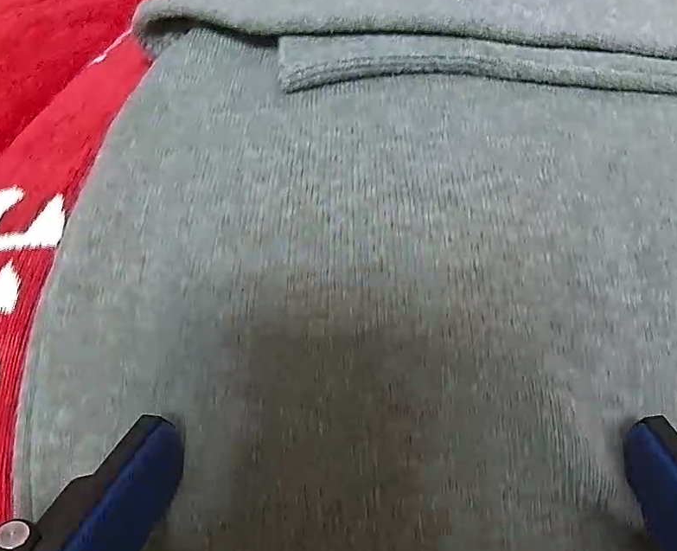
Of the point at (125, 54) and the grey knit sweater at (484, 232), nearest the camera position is the grey knit sweater at (484, 232).
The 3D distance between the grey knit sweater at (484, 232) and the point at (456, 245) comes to 9 millimeters.
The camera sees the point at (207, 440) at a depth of 112 millimeters.
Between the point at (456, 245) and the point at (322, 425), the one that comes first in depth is the point at (322, 425).
